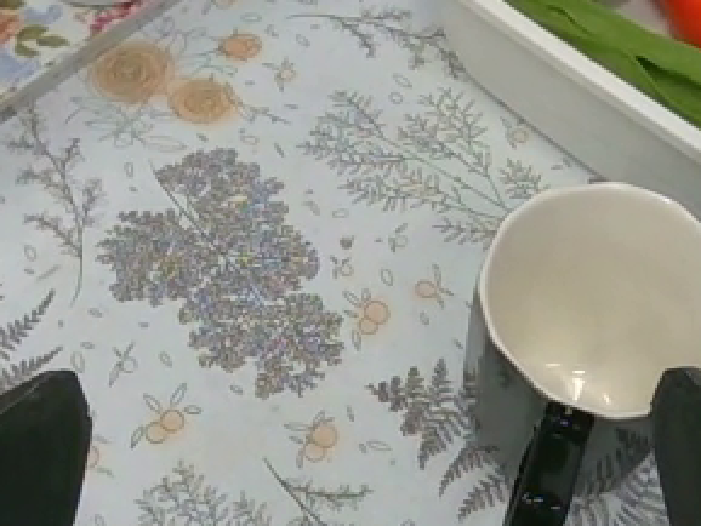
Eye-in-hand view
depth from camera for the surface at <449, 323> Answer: 44.5 centimeters
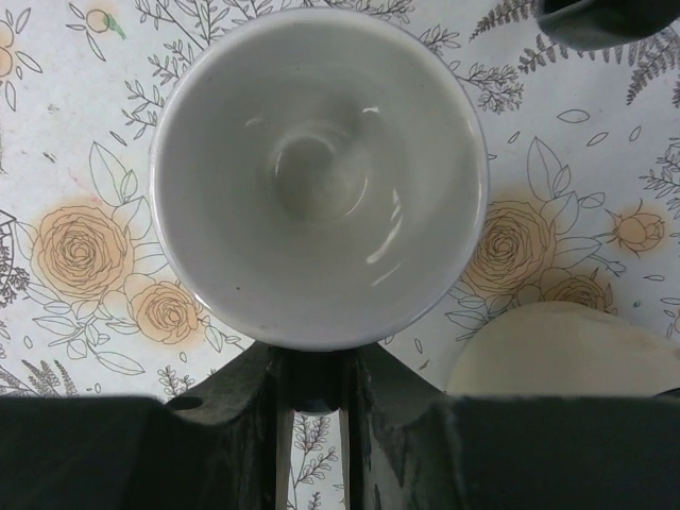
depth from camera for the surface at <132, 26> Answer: 16.7 centimeters
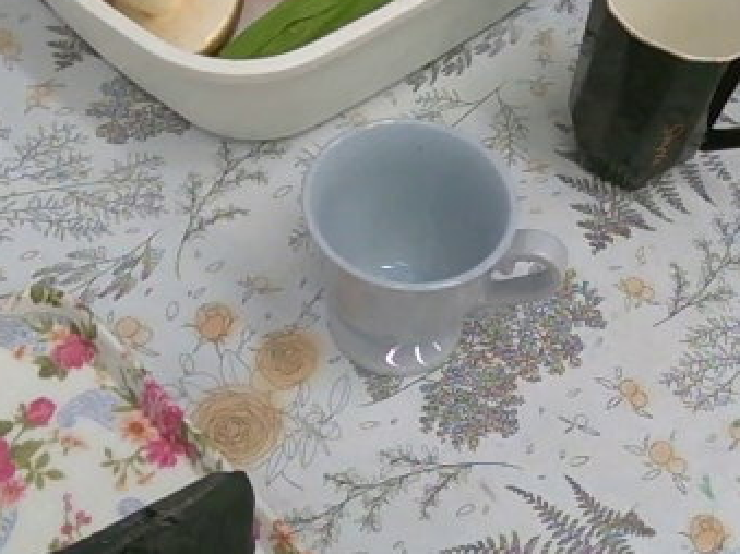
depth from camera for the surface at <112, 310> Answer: 46.5 centimeters
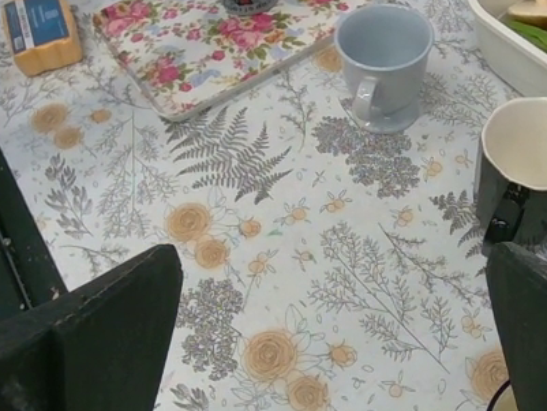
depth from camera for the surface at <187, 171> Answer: 57.1 centimeters
